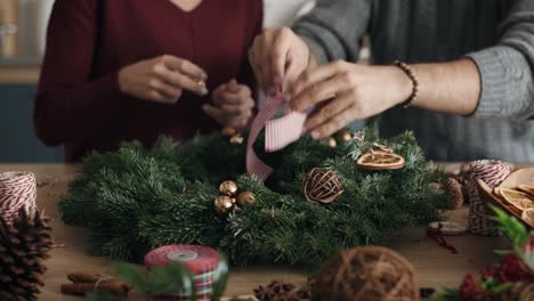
How much distance separates the camera from the beaded bracelet? I need it in m. Number only. 1.45
Who is nearer to the camera, the cinnamon stick at [96, 287] or the dried orange slice at [381, 161]? cinnamon stick
Where along the depth axis is the twine spool at [476, 204], counting from the camera? I need it in m. Number only. 1.31
Estimate depth: the christmas wreath. I need it in m. Number only. 1.18
